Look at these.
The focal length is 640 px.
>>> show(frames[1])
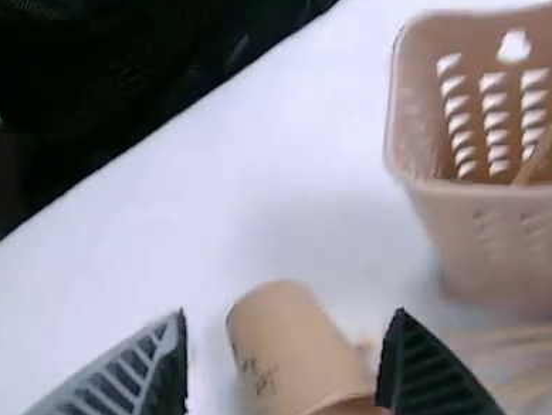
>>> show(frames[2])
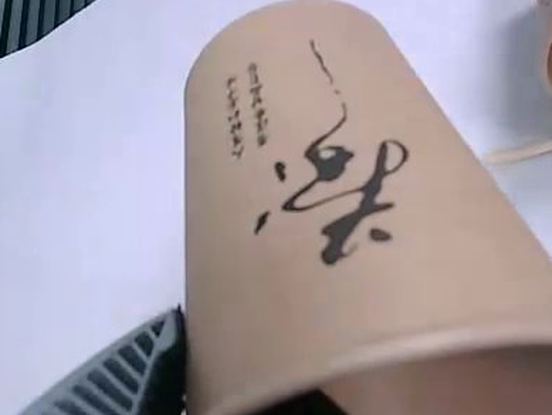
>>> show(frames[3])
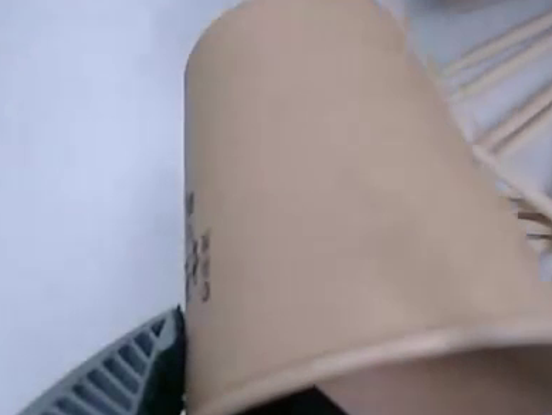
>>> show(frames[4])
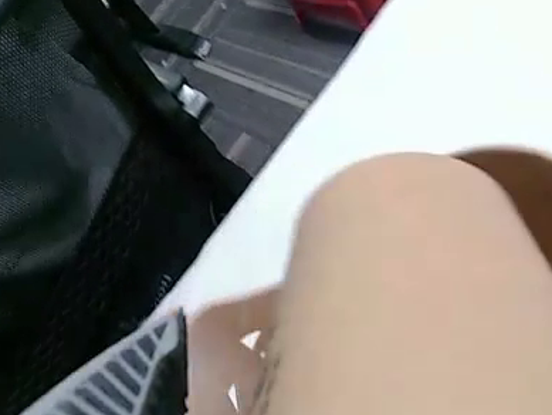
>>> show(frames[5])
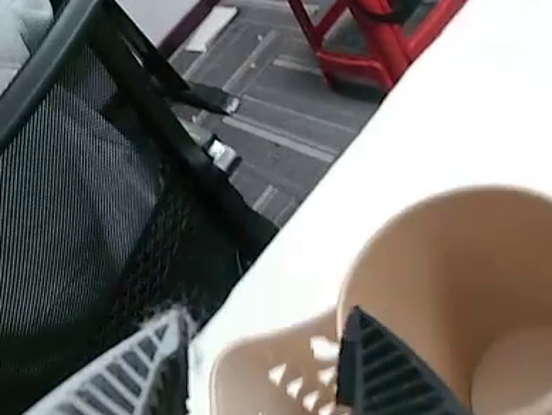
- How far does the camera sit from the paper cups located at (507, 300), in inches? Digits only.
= 9.3
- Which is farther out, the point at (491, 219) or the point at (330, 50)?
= point at (330, 50)
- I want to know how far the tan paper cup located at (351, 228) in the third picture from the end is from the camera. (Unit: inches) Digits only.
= 4.1
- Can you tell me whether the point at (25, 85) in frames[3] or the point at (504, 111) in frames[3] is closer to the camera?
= point at (504, 111) in frames[3]
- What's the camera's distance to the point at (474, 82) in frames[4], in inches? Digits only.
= 16.8
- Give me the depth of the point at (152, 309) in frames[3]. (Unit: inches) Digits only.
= 12.8
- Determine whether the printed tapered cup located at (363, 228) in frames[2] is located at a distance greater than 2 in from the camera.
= yes
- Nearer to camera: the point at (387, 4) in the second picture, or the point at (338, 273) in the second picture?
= point at (338, 273) in the second picture
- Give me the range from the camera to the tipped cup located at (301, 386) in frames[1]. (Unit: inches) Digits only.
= 11.3
